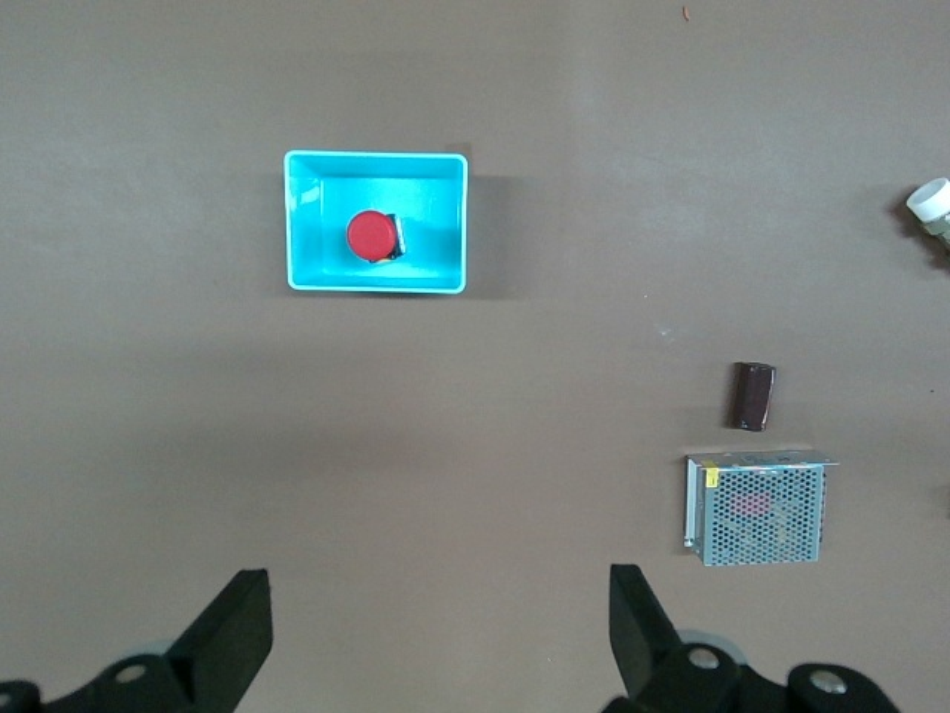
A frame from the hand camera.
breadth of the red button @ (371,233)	0.037 meters
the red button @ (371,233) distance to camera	0.447 meters
